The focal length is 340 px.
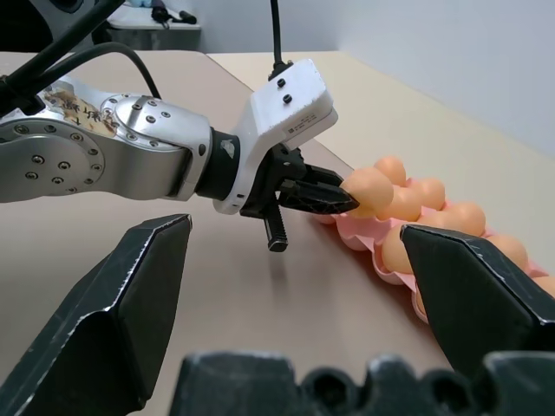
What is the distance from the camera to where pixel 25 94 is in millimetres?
156

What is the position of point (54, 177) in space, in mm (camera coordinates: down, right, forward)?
(-17, -120, 186)

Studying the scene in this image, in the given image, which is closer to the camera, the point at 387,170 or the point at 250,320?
the point at 250,320

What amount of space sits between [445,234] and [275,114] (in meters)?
0.148

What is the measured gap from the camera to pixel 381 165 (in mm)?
380

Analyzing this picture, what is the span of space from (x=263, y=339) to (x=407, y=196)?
0.188 metres

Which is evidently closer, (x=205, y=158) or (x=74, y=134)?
(x=74, y=134)

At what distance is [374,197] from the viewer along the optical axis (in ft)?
0.965

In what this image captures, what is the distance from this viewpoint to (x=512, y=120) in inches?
24.55

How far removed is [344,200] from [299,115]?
0.101 meters

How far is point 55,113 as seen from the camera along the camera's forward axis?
169mm

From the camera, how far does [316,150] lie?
473 millimetres

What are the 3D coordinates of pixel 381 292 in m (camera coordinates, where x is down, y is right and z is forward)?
(0.073, 0.093, 0.294)

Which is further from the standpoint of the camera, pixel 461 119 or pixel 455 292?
pixel 461 119

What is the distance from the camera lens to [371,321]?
27.0 centimetres

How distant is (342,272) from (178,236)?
0.784ft

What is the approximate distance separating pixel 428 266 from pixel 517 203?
0.456 meters

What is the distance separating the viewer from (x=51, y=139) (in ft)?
0.557

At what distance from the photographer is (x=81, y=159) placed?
185mm

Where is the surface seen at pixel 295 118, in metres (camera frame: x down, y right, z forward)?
(-0.053, 0.013, 0.203)

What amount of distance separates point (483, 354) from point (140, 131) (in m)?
0.189

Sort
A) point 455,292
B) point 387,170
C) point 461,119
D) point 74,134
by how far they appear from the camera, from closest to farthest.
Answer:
point 455,292 → point 74,134 → point 387,170 → point 461,119

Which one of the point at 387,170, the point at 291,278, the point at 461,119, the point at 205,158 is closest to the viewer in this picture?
the point at 205,158
